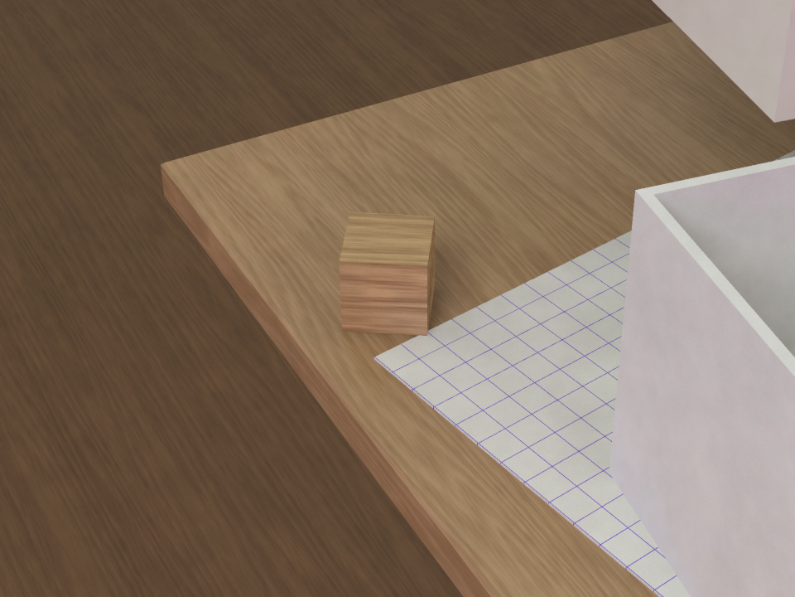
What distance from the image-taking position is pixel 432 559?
5.443 feet

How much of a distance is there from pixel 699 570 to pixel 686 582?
0.02m

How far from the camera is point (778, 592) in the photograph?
25.29 inches

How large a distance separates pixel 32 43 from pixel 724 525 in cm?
210.9

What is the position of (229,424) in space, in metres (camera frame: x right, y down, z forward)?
(-0.195, 0.146, 1.833)

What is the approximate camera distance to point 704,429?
67.7cm

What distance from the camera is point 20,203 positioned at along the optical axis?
7.244 feet

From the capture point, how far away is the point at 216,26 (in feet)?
8.61

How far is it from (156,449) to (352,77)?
88.1 cm

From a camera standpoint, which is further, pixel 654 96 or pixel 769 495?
pixel 654 96

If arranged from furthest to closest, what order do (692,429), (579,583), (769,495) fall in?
(579,583) > (692,429) > (769,495)

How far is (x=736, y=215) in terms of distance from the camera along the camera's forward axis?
28.13 inches

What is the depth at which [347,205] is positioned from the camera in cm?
99.4

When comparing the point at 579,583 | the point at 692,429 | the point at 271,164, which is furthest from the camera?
the point at 271,164

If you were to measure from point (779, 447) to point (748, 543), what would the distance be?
0.06 m

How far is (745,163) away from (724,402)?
406mm

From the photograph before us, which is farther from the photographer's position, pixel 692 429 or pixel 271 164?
pixel 271 164

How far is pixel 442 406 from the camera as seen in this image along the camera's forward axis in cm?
83.8

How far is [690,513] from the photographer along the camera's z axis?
2.330 ft

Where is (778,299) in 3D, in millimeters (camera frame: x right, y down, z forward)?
(183, 1, 756)

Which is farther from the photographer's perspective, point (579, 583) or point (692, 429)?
point (579, 583)

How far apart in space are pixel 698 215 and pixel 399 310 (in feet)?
0.72

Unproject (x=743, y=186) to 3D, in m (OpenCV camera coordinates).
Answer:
(0.155, -0.050, 0.705)
